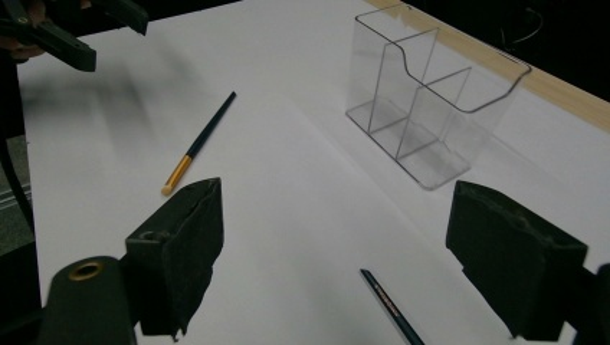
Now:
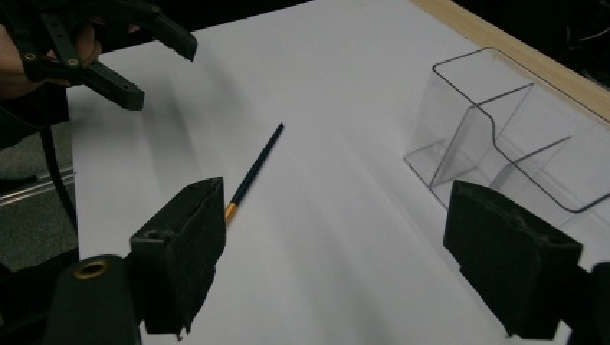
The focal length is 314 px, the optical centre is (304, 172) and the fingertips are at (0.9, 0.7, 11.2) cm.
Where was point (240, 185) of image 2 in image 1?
[195, 140]
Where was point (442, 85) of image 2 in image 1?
[363, 30]
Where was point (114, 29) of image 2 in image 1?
[66, 4]
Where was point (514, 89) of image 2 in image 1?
[423, 31]
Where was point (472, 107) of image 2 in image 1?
[388, 43]
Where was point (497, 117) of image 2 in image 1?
[408, 50]
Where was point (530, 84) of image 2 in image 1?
[435, 28]
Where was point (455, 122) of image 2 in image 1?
[377, 63]
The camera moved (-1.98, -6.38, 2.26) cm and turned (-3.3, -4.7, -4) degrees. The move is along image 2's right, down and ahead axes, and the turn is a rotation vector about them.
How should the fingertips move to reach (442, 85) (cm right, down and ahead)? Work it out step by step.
In image 1: (363, 30)
Lens distortion: small
With the camera's turn undone = (363, 30) rotated by (3.3, 4.7, 4) degrees = (403, 10)
Shift in y = 10 − 85 = -75 px
Pixels from centre = 10 − 172 = -162 px
Depth = (focal length × move down − pixels from centre × move ahead) / shift = (314 × (-6.38) − (-162) × 2.26) / (-75) = (-2003.32 − (-366.12)) / (-75) = -1637.2 / (-75) = 21.8 cm
Right of the camera = (x − centre x) × depth / focal length = (442 − 304) × 21.8 / 314 = 9.6 cm
Down from the camera = (y − centre y) × depth / focal length = (85 − 172) × 21.8 / 314 = -6.0 cm
Offset = (right, down, depth) − fingertips = (9.6, -6.0, 21.8) − (0.9, 0.7, 11.2) = (8.7, -6.7, 10.6) cm
Between the fingers? no
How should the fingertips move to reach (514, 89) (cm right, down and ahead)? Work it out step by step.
In image 1: (423, 31)
Lens distortion: small
With the camera's turn undone = (423, 31) rotated by (3.3, 4.7, 4) degrees = (468, 13)
Shift in y = 13 − 89 = -76 px
Pixels from centre = 13 − 172 = -159 px
Depth = (focal length × move down − pixels from centre × move ahead) / shift = (314 × (-6.38) − (-159) × 2.26) / (-76) = (-2003.32 − (-359.34)) / (-76) = -1643.98 / (-76) = 21.6 cm
Right of the camera ≈ 14.6 cm
Down from the camera ≈ -5.8 cm
Offset = (right, down, depth) − fingertips = (14.6, -5.8, 21.6) − (0.9, 0.7, 11.2) = (13.7, -6.5, 10.4) cm
Between the fingers? no
